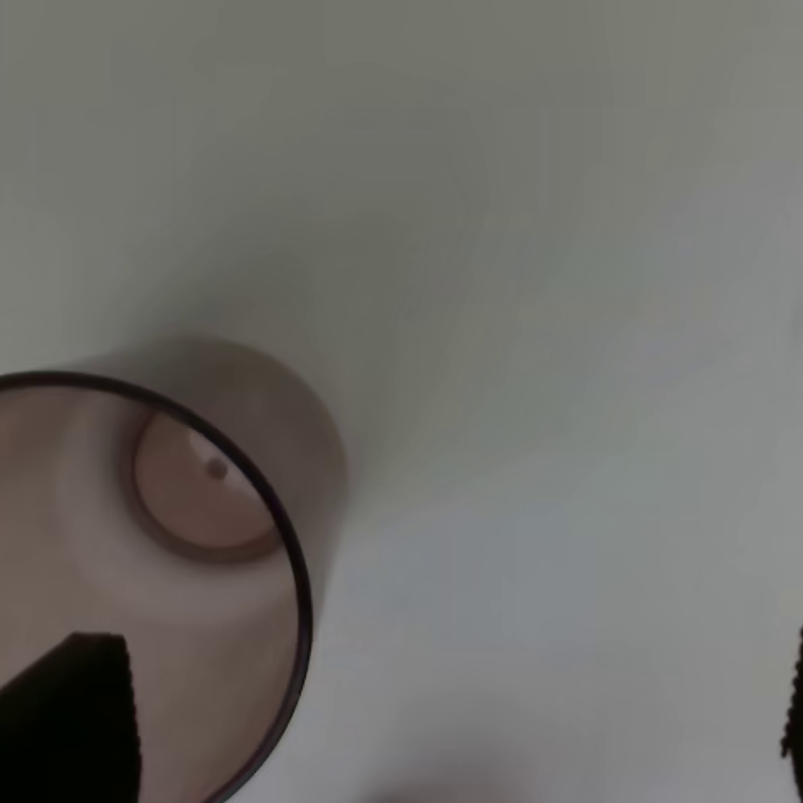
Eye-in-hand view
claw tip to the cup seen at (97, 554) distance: 12.4 cm
